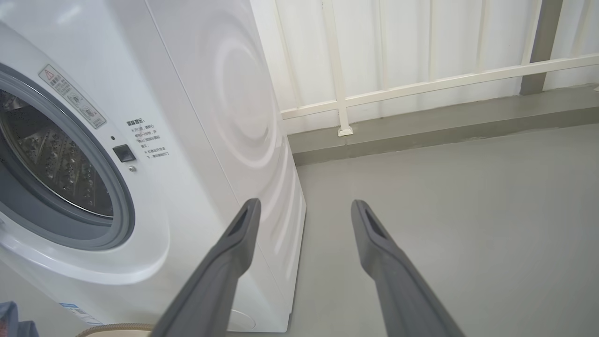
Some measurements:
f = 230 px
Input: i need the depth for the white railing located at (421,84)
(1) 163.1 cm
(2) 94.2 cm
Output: 2
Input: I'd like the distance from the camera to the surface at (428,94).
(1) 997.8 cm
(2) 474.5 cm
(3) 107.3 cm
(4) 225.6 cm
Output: 3
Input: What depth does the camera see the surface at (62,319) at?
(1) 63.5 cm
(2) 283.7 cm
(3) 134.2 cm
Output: 1
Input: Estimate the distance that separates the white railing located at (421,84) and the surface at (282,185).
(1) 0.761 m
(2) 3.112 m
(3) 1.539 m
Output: 1
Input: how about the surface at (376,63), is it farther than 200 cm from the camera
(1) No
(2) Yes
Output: 1
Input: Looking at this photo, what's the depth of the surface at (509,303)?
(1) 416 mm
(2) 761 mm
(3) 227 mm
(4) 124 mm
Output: 1
